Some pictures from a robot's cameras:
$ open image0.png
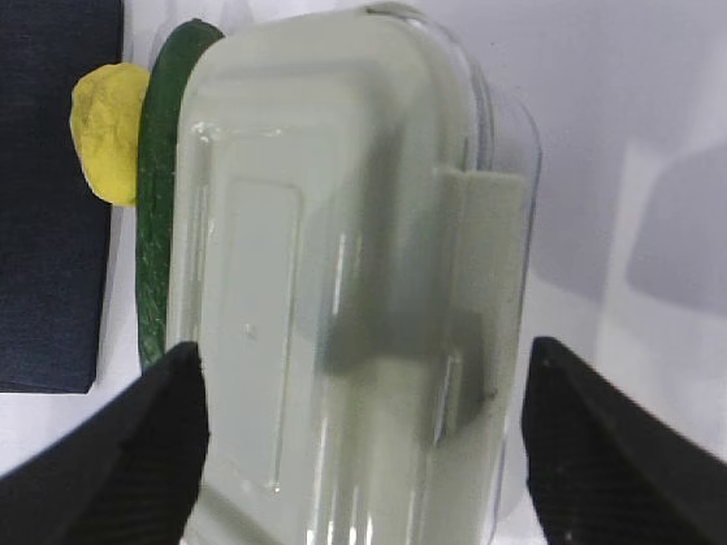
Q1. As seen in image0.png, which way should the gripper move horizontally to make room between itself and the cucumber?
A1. Right.

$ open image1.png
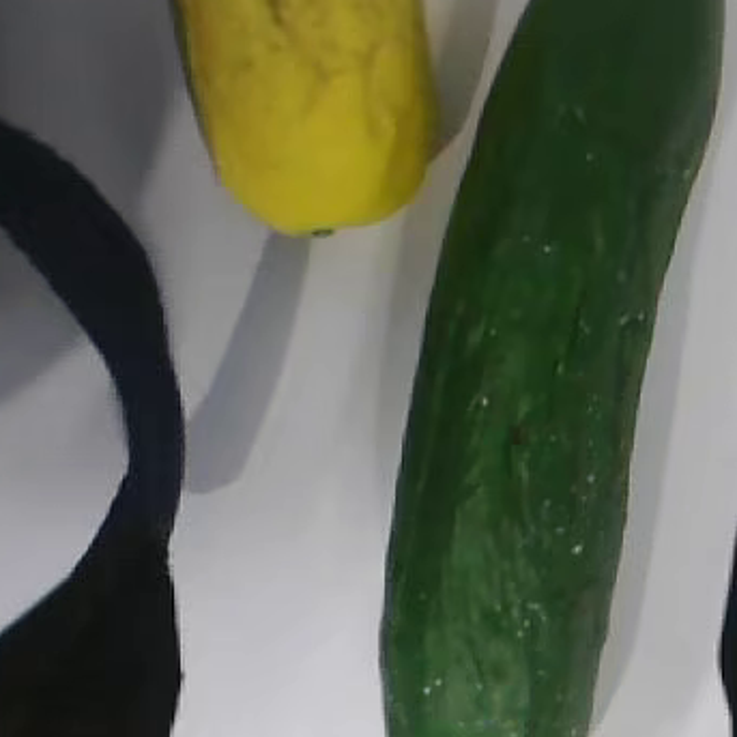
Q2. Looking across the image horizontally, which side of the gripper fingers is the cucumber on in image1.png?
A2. Right.

